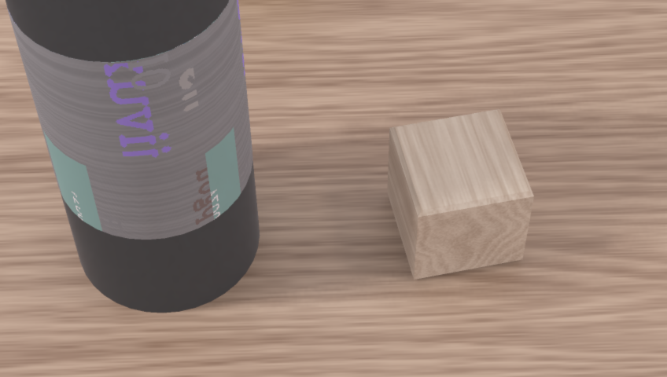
Is the point at <251, 67> nearer to the point the photo was taken from than the cube at <458, 193>? True or false?
Answer: false
Looking at this photo, what's the depth of the point at <421, 45> (cm)?
Answer: 48.4 cm
Does the point at <635, 12> lie farther from the camera than the point at <123, 168>? True or false?
Answer: true
